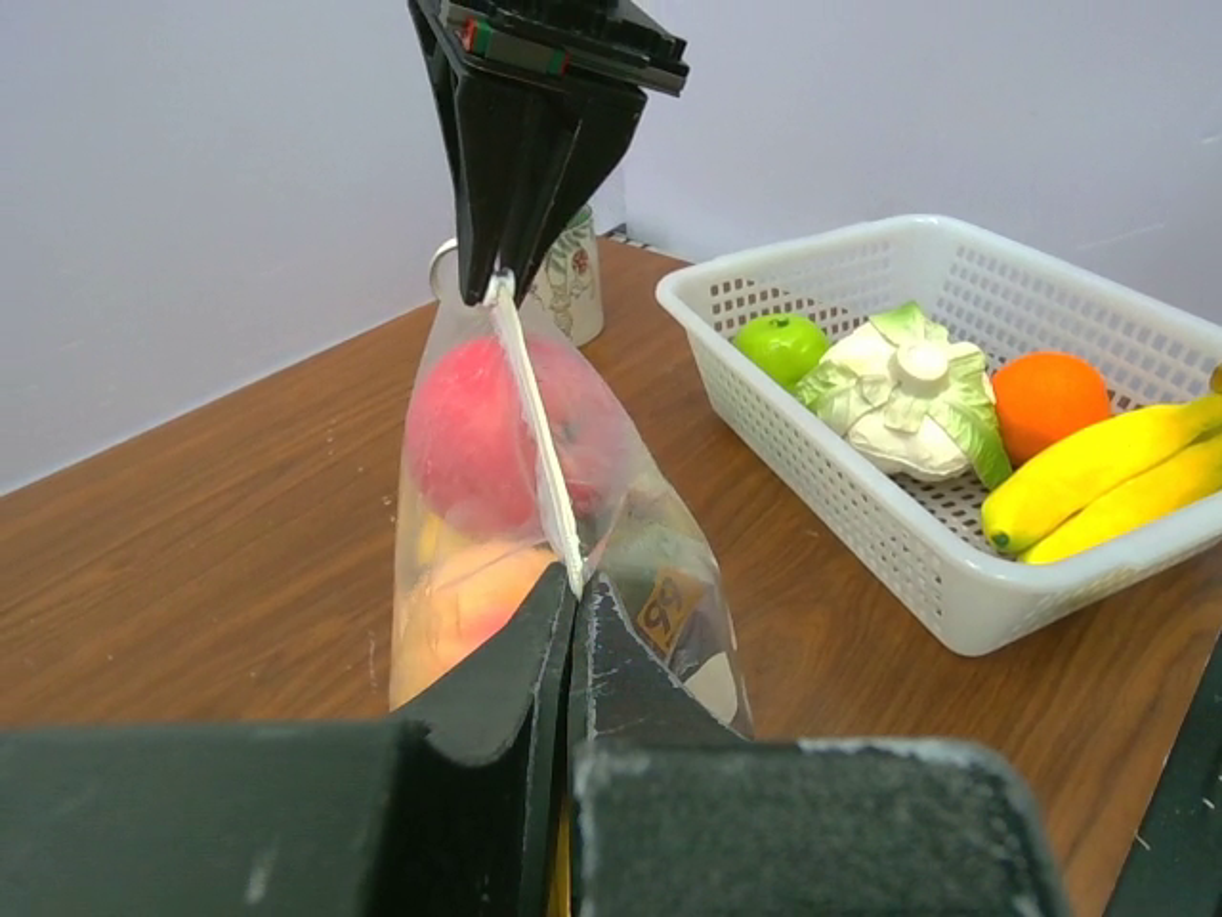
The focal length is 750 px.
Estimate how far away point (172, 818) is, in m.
0.031
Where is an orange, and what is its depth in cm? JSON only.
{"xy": [1051, 392], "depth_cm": 45.2}
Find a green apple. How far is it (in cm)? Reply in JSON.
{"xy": [783, 344], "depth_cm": 51.1}
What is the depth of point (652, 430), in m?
0.571
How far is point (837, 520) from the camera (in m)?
0.440
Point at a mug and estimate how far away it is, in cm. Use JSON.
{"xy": [566, 291], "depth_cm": 64.4}
